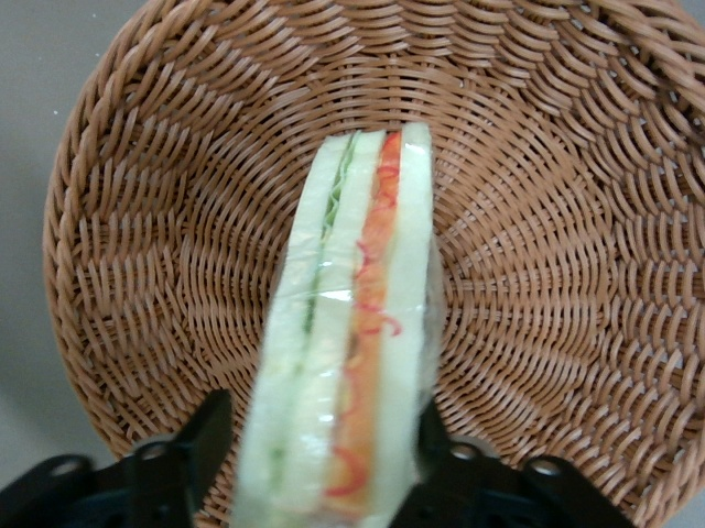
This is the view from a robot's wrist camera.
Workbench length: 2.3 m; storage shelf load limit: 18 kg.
**Question:** Quick one: pixel 273,308 nearer the lens than pixel 502,287? Return a boolean.
**Answer:** true

**Question:** Tell me if the reddish-brown wicker basket at 143,242 is farther away than the sandwich at 353,329. Return a boolean.
**Answer:** true

**Question:** Give me the range from the camera to pixel 644,486.
**Answer:** 179 mm

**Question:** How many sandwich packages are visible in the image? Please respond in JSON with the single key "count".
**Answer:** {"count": 1}

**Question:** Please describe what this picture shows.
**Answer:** The picture shows a wrapped sandwich with green and orange fillings held between black gripper fingers above a round brown wicker basket on a grey surface.

**Question:** distance camera pixel 238,193
**Answer:** 210 mm

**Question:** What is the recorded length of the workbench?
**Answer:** The recorded length of the workbench is 2.3 m.

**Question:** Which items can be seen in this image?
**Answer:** A wrapped sandwich, a woven wicker basket, two black gripper fingers and a grey surface are in view.

